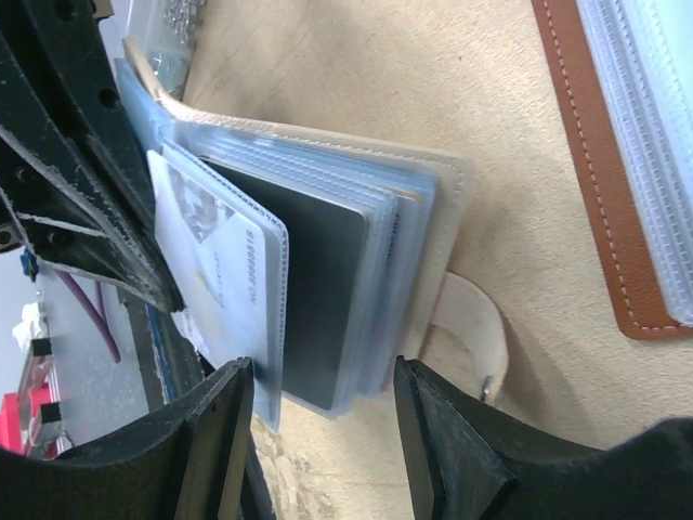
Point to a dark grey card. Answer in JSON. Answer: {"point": [324, 293]}
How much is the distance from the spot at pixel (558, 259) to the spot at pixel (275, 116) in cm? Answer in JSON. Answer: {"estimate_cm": 16.4}
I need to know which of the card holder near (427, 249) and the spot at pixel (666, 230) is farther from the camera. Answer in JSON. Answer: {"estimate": "card holder near (427, 249)"}
